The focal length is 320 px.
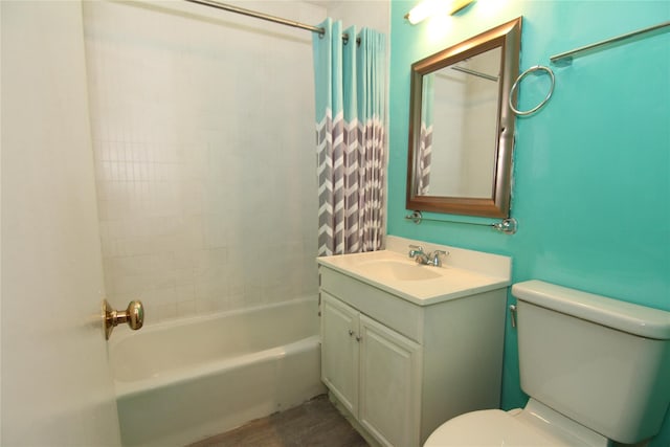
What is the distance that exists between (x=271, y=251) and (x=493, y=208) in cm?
157

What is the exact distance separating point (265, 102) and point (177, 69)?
0.57 meters

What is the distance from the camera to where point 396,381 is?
1.28 meters

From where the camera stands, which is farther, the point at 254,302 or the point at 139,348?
the point at 254,302

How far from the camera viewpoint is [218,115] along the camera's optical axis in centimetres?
214

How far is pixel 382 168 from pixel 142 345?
5.98 feet

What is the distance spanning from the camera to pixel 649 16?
3.16 ft

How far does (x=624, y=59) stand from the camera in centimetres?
101

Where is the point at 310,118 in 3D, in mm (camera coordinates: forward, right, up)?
(2457, -187, 797)

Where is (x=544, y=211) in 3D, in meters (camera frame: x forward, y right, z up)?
(1.24, 0.81, 0.04)

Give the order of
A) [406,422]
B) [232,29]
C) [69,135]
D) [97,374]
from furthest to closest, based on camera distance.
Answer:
1. [232,29]
2. [406,422]
3. [97,374]
4. [69,135]

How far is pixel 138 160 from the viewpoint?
195 cm

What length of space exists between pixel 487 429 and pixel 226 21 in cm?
255

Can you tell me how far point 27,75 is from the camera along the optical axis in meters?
0.30

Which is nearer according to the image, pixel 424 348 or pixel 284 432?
pixel 424 348

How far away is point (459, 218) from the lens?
1.59 meters

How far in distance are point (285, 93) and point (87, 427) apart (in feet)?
7.38

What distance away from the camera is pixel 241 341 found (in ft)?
7.50

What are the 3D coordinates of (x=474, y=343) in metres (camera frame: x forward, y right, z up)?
(1.29, 0.56, -0.48)

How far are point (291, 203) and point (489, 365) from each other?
5.40 feet

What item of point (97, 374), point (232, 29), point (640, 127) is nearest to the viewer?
point (97, 374)

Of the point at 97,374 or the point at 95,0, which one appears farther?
the point at 95,0

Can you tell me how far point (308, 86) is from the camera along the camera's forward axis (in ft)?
7.98
